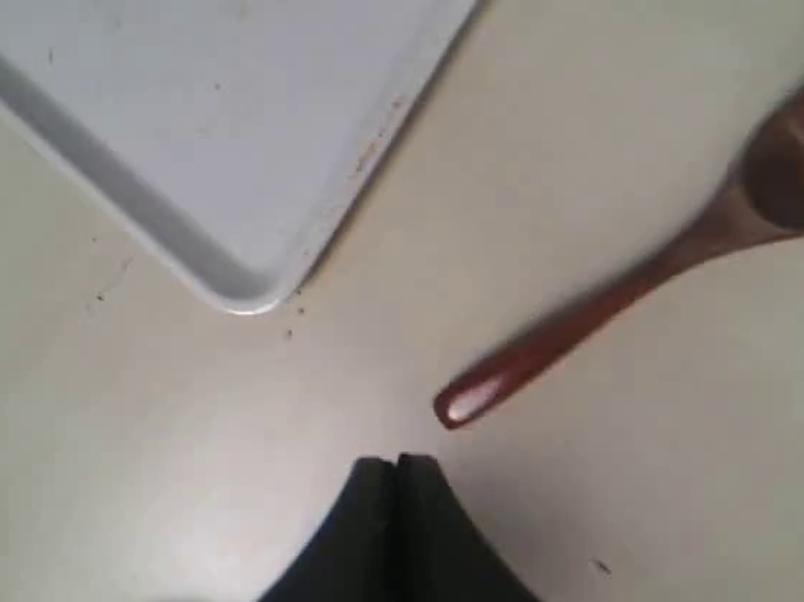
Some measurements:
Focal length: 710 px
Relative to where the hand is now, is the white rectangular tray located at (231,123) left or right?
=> left
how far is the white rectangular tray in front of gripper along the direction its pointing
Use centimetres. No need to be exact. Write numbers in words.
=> nineteen centimetres
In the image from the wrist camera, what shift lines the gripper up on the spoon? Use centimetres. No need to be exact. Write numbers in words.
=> twelve centimetres right, three centimetres up
